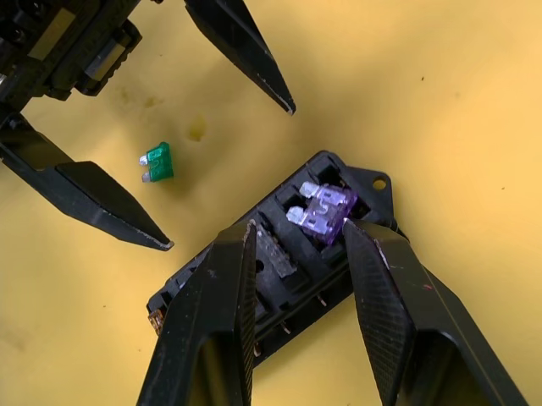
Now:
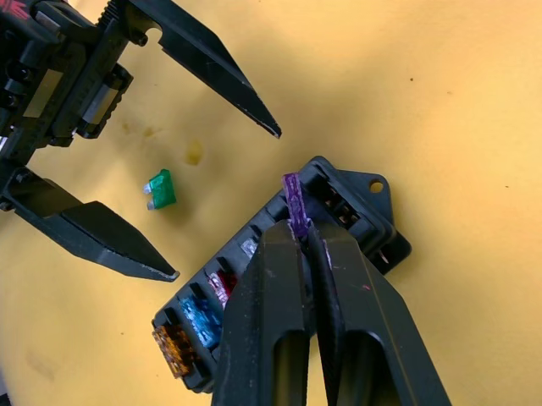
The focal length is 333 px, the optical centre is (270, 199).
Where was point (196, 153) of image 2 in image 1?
[198, 130]
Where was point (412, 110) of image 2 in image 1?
[421, 108]
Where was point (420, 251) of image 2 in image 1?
[416, 244]
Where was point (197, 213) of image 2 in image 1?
[195, 190]
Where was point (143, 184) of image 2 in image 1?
[139, 156]
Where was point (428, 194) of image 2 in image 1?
[430, 189]
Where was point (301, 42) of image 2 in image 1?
[317, 30]
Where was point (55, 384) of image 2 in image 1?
[26, 353]
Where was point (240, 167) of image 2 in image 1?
[244, 147]
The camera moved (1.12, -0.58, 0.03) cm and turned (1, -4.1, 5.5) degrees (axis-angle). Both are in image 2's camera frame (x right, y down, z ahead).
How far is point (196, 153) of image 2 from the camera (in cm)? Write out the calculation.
Same point in image 1: (198, 130)
Lens distortion: small
Without the rotation = (198, 130) rotated by (-1, 4.1, -5.5) degrees = (217, 143)
Shift in x = 217 - 196 = 21 px
Pixels from centre = 217 - 270 = -53 px
Depth = (focal length * move right - pixels from centre * move ahead) / shift = (333 * 1.12 - (-53) * 0.03) / 21 = (372.96 - (-1.59)) / 21 = 374.55 / 21 = 17.8 cm
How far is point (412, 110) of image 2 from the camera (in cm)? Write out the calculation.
Same point in image 1: (421, 108)
Lens distortion: small
Without the rotation = (421, 108) rotated by (-1, 4.1, -5.5) degrees = (440, 96)
Shift in x = 440 - 412 = 28 px
Pixels from centre = 440 - 270 = 170 px
Depth = (focal length * move right - pixels from centre * move ahead) / shift = (333 * 1.12 - 170 * 0.03) / 28 = (372.96 - 5.1) / 28 = 367.86 / 28 = 13.1 cm
